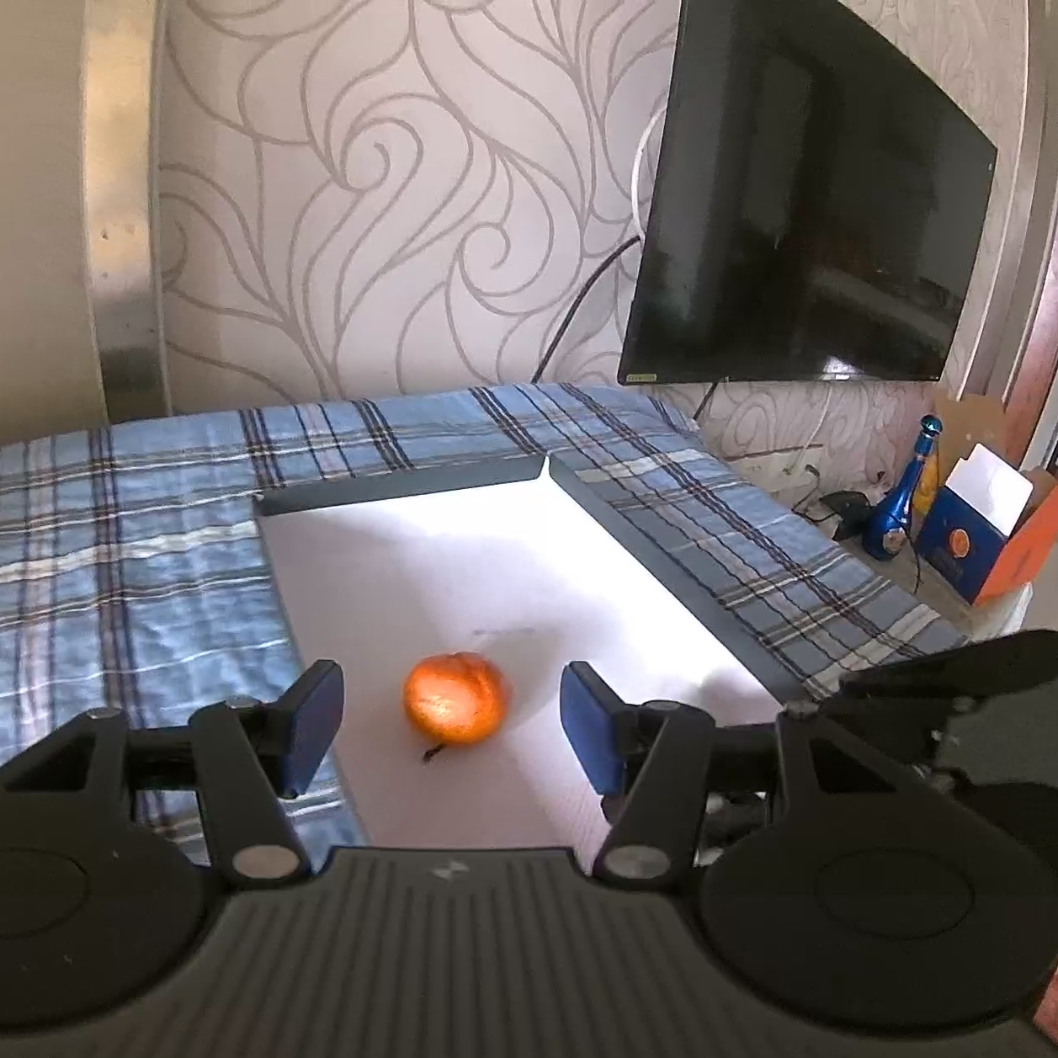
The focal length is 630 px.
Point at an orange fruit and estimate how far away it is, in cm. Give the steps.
Position in the image: (456, 697)
Endpoints: (403, 698), (510, 698)
Apparent size = 510 − 403 = 107 px
Actual size ≈ 3.9 cm
Depth = focal length × actual size / apparent size = 630 × 3.9 / 107 = 23.0 cm
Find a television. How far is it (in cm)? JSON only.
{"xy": [821, 191], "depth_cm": 59.0}
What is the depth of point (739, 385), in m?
0.840
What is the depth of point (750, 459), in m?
0.942
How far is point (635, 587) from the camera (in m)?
0.303
